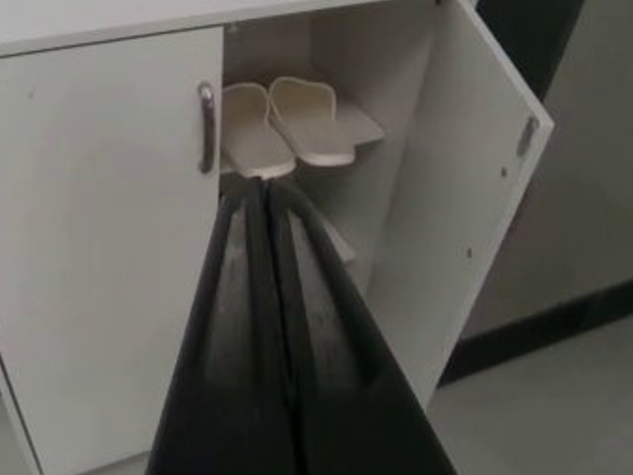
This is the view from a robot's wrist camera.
* **depth at the spot at [617, 374]:** 145.6 cm
* **real distance the spot at [611, 415] to the spot at [59, 188]:** 124.4 cm
* **nearer of the spot at [624, 321] and the spot at [192, 250]:** The spot at [192, 250]
